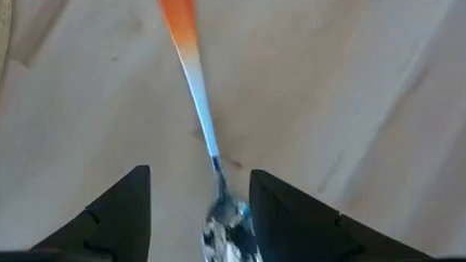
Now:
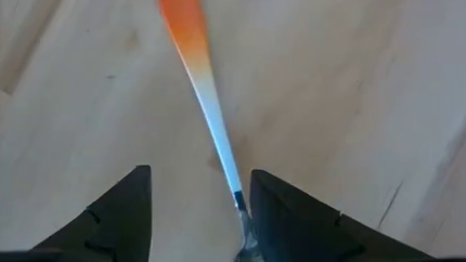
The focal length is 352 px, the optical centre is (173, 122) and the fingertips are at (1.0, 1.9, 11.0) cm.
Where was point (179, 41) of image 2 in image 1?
[174, 34]
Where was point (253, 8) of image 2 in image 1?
[236, 9]
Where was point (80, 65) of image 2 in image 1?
[90, 45]
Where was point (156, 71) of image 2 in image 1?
[154, 56]
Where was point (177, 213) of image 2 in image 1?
[165, 172]
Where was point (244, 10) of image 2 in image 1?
[229, 11]
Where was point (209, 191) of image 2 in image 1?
[191, 156]
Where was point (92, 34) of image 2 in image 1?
[101, 19]
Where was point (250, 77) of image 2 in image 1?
[230, 67]
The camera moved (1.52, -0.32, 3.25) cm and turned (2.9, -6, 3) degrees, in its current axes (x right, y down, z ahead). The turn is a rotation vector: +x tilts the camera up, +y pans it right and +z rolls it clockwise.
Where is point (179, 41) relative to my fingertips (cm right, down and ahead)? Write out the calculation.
Same point in image 1: (174, 34)
Lens distortion: small
Without the rotation = (174, 34) rotated by (-2.9, 6, -3) degrees = (207, 51)
Shift in x = 207 − 179 = 28 px
Pixels from centre = 207 − 173 = 34 px
Depth = (focal length × move right − pixels from centre × move ahead) / shift = (352 × 1.52 − 34 × 3.25) / 28 = (535.04 − 110.5) / 28 = 424.54 / 28 = 15.2 cm
Right of the camera = (x − centre x) × depth / focal length = (179 − 173) × 15.2 / 352 = 0.3 cm
Down from the camera = (y − centre y) × depth / focal length = (41 − 122) × 15.2 / 352 = -3.5 cm
From the fingertips = (right, down, depth) − fingertips = (0.3, -3.5, 15.2) − (1.0, 1.9, 11.0) = (-0.7, -5.4, 4.2) cm
Between the fingers? no
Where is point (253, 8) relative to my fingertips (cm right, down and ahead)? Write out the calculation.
Same point in image 1: (236, 9)
Lens distortion: small, but the shift is too small to rely on once the turn is undone
Estimated depth ≈ 15.1 cm
Right of the camera = (x − centre x) × depth / focal length = (253 − 173) × 15.1 / 352 = 3.4 cm
Down from the camera = (y − centre y) × depth / focal length = (8 − 122) × 15.1 / 352 = -4.9 cm
From the fingertips = (right, down, depth) − fingertips = (3.4, -4.9, 15.1) − (1.0, 1.9, 11.0) = (2.4, -6.8, 4.1) cm
Between the fingers? no
